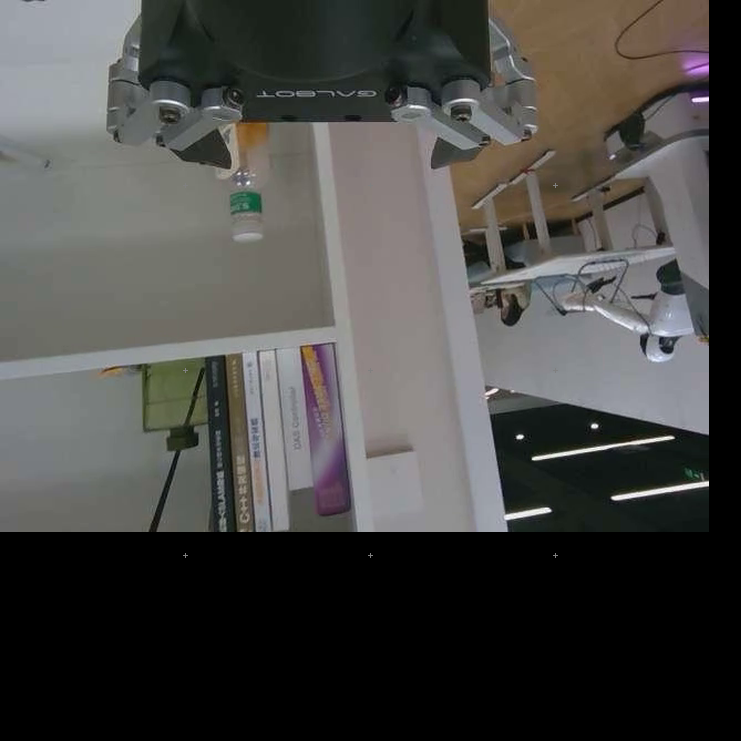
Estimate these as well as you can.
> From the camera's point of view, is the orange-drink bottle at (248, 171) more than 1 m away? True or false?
False.
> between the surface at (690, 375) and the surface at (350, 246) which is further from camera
The surface at (690, 375).
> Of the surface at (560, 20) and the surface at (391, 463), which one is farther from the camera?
The surface at (560, 20).
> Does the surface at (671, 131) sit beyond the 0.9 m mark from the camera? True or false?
True.
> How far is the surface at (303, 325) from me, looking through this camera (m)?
0.74 m.
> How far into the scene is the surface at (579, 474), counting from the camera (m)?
5.44 m.
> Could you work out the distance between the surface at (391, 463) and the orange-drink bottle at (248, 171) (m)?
0.51 m.
